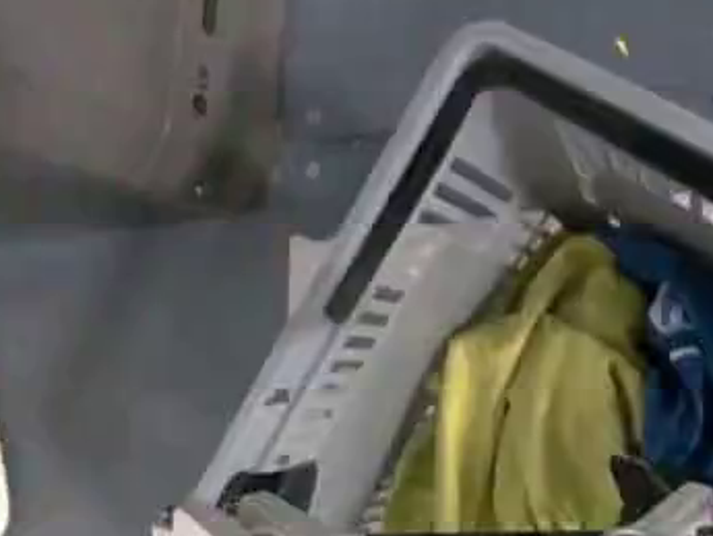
1. Check whether the distance from the camera to the spot at [317, 234] is below 20cm.
No
2. Where along the depth axis is the basket located at [399, 278], counting from the camera? No need to be exact.
I'd say 36cm.
3. Is the spot at [42, 141] located more distant from the camera compared to the spot at [410, 207]?
Yes
4. Can you tell how far the spot at [145, 110] is from the camera? No need to be exact.
The depth is 51cm.
5. The spot at [54, 71] — depth? No need to be exact.
The depth is 45cm.
6. Guess how far the spot at [79, 108] is from the lens. No need to be exact.
Approximately 47cm.
7. What distance separates the spot at [42, 141] from the basket located at [399, 278]? No need to be exact.
roughly 26cm
8. How much distance separates the camera from the spot at [205, 346]? No need to be exact.
Depth: 64cm.
